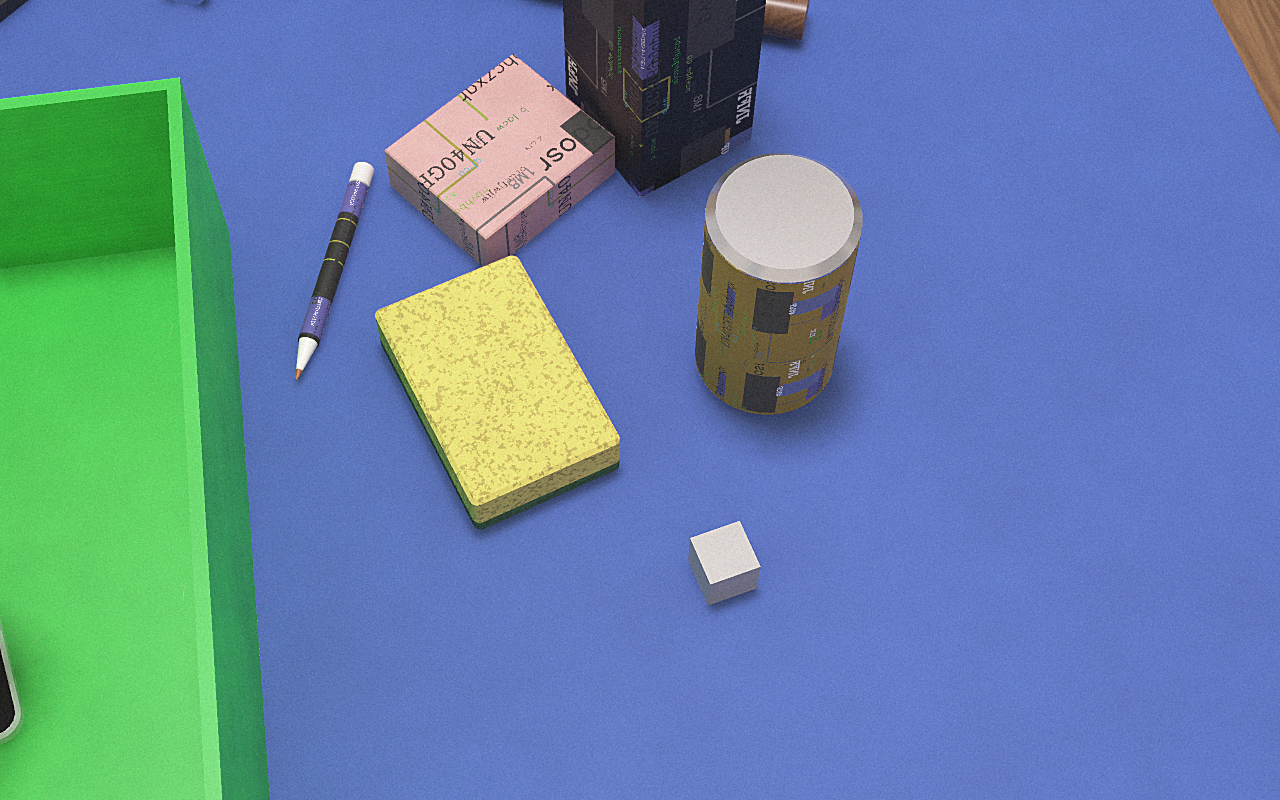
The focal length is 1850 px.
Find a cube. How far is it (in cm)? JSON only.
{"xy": [723, 563], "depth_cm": 80.2}
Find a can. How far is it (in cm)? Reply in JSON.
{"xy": [775, 281], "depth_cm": 76.0}
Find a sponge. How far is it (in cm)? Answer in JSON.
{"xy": [498, 391], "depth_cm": 83.7}
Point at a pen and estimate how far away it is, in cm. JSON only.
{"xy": [333, 263], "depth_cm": 89.0}
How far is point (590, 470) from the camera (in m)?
0.84
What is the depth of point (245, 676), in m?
0.75
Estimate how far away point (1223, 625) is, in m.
0.82
